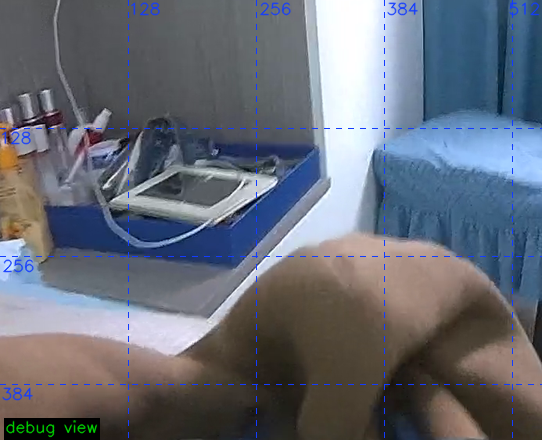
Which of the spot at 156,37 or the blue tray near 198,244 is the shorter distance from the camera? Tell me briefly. It looks like the blue tray near 198,244 is nearer.
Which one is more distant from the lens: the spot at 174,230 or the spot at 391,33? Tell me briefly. It would be the spot at 391,33.
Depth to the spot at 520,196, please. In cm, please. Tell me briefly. Estimated at 96.7cm.
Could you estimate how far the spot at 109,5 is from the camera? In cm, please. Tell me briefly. About 103.0cm.
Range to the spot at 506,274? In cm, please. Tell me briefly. Depth: 102.4cm.
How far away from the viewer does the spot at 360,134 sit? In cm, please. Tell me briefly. It's 115.5cm away.
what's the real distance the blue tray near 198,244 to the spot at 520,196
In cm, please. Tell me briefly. Around 58.1cm, point to point.
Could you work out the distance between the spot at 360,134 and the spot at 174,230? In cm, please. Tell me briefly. ~52.9cm
